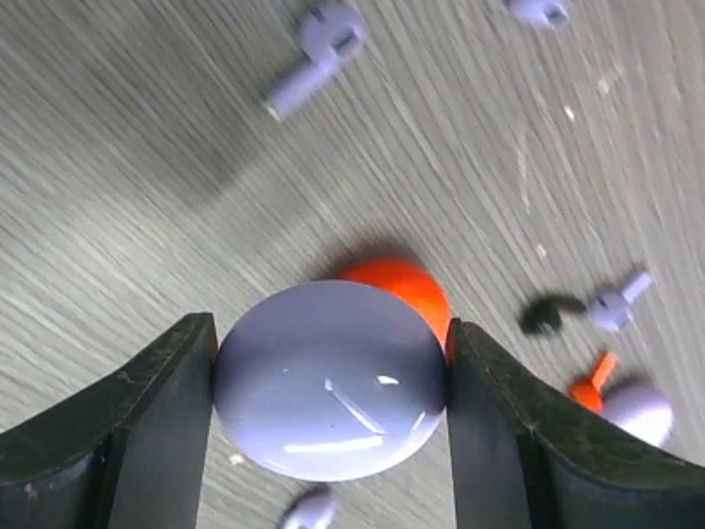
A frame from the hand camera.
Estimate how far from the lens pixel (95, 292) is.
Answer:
0.185 m
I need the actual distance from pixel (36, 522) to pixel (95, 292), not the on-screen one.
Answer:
0.146 m
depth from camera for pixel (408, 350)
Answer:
0.136 m
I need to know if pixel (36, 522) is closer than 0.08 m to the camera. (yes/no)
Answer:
Yes
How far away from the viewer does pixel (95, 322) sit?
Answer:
0.190 m
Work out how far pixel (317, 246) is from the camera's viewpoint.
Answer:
0.211 m
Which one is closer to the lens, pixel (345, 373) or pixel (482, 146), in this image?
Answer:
Pixel (345, 373)
